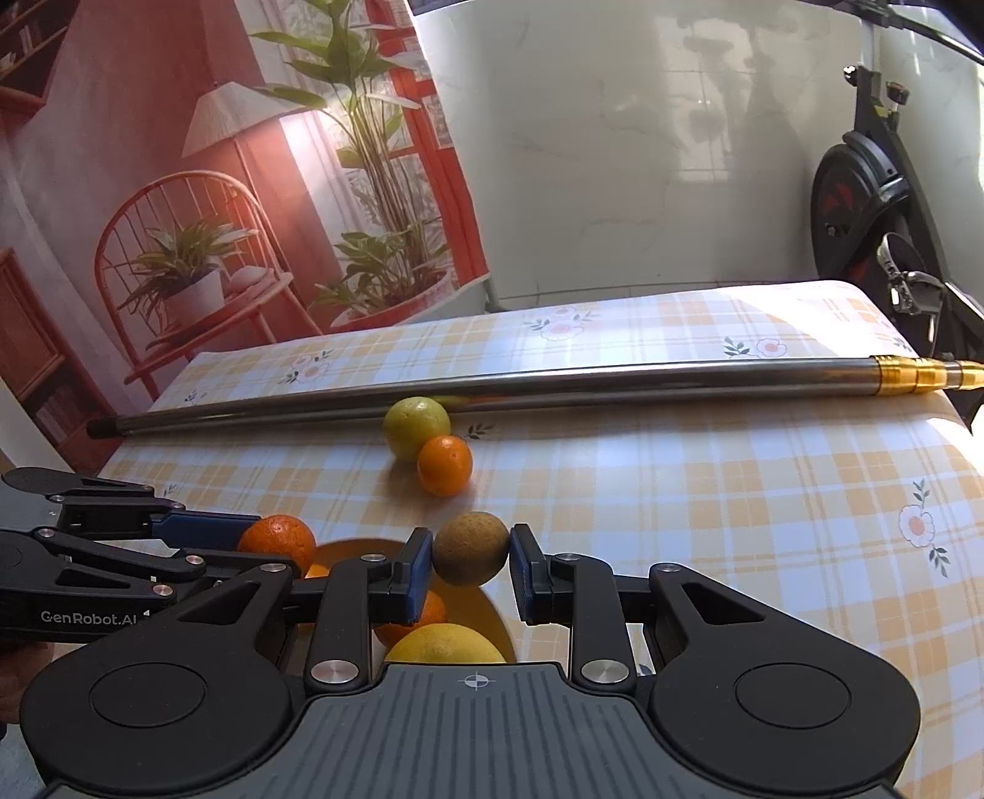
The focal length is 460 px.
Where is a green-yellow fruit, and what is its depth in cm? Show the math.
Location: (415, 420)
Edge pixels: (389, 445), (439, 404)
Size in the image = √((439 - 389)² + (445 - 404)²) = 65 px
Physical size ≈ 4.4 cm
Distance from the camera = focal length · physical size / size in the image = 460 · 4.4 / 65 = 31.1 cm
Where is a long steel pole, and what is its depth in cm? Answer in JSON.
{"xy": [736, 381], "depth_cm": 26.7}
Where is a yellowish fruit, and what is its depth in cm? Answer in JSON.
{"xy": [469, 556], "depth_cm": 12.6}
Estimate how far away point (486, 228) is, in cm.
129.2
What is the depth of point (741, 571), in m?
0.198
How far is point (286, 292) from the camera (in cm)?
94.6
